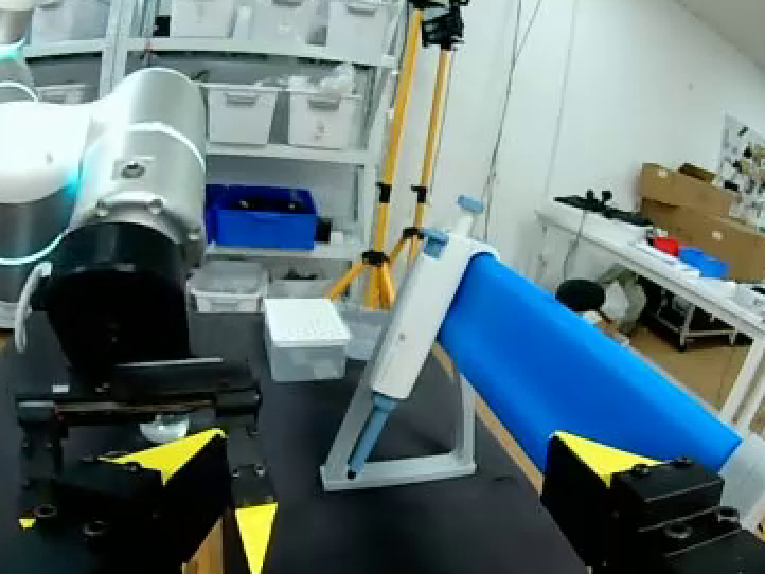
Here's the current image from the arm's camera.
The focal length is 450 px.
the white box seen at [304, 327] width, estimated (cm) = 10.5
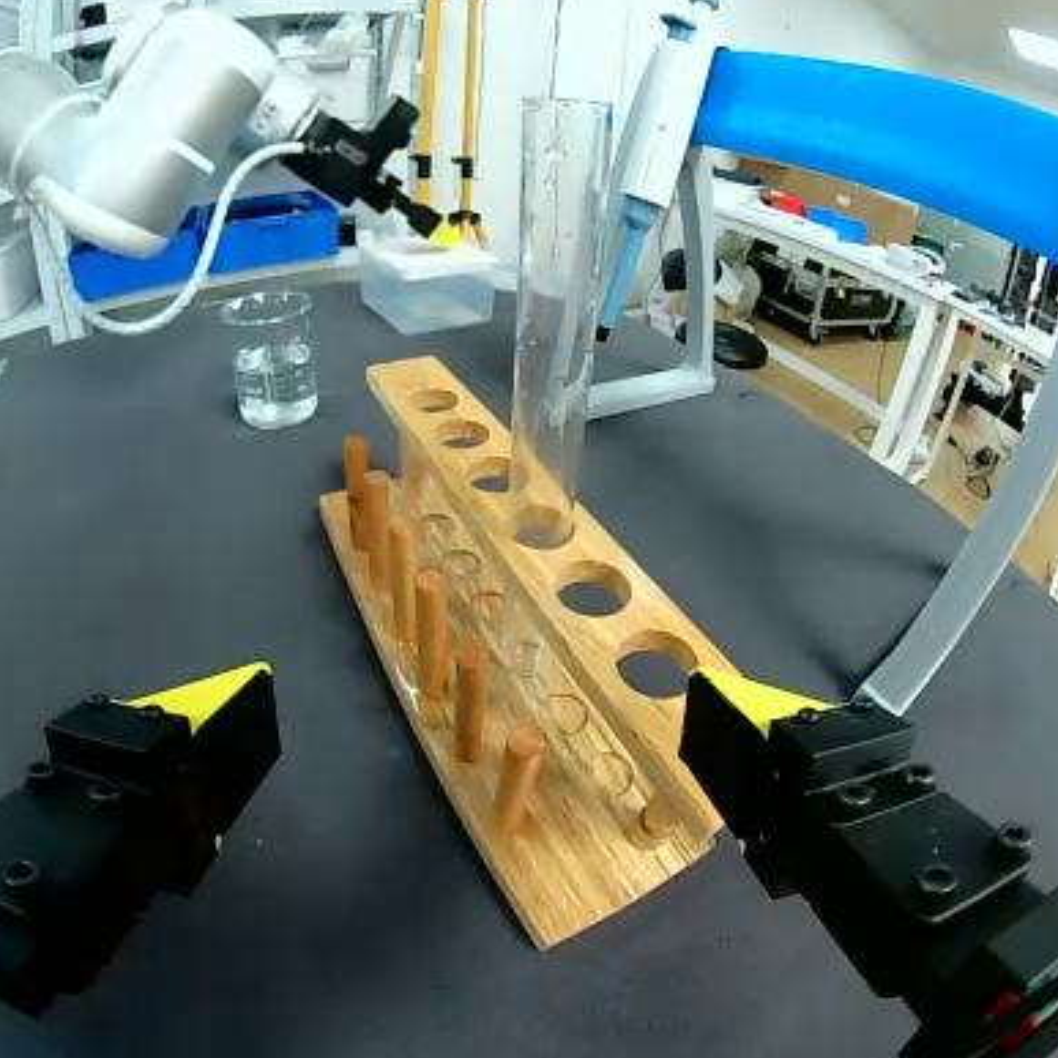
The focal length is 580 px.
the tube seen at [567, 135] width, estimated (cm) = 1.8
